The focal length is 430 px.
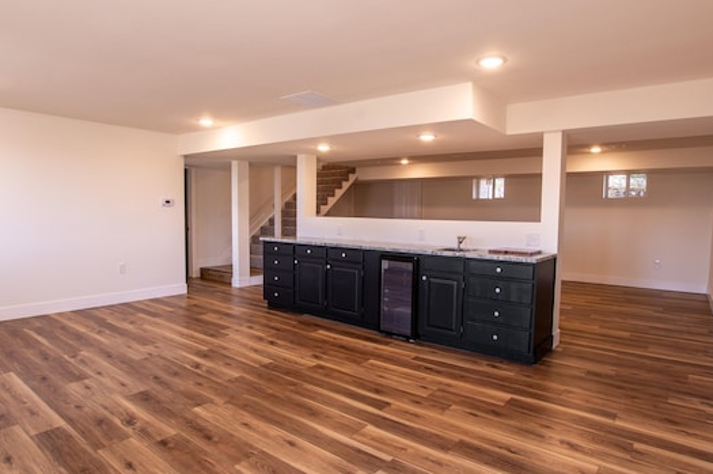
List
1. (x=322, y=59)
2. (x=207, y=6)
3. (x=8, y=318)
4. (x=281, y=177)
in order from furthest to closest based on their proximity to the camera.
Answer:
1. (x=281, y=177)
2. (x=8, y=318)
3. (x=322, y=59)
4. (x=207, y=6)

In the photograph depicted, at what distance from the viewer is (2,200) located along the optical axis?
4890mm

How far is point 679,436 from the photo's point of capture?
241 cm

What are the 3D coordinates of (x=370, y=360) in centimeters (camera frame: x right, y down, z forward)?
(13, 107, 371)

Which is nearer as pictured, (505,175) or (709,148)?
(709,148)

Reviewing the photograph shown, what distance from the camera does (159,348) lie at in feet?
13.2

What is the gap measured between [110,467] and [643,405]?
3222 mm

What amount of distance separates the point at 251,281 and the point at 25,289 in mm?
2976

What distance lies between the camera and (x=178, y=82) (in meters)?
3.59

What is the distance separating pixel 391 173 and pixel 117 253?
15.6 feet

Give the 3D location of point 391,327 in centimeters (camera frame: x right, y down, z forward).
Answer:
(37, 93, 436)

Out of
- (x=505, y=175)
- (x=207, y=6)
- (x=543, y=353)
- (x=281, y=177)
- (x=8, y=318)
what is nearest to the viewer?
(x=207, y=6)

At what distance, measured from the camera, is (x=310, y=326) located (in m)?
4.77

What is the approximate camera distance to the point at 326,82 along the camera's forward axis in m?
3.44

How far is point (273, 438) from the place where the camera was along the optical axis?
2480 mm

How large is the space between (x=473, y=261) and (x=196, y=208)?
596 centimetres

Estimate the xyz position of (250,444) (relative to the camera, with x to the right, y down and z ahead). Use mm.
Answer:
(-580, 1148, 2412)

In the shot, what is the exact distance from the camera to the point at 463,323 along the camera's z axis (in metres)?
3.85

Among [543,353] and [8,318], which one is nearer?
[543,353]

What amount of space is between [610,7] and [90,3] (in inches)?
104

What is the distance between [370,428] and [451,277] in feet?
5.74

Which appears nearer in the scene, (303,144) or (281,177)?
(303,144)

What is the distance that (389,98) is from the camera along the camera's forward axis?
3809 millimetres
